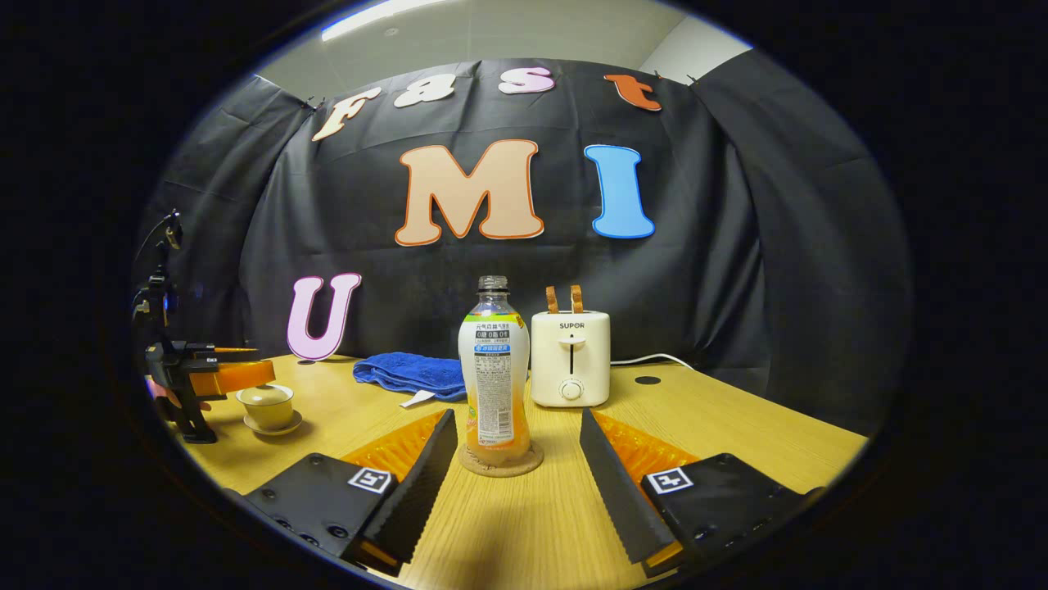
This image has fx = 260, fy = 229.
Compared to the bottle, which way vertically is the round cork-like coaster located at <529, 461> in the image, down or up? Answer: down
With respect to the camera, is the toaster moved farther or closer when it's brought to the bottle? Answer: closer
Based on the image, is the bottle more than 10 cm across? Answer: no
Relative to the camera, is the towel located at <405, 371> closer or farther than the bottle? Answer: farther
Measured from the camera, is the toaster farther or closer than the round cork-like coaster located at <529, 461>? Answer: farther
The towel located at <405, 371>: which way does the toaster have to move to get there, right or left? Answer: left
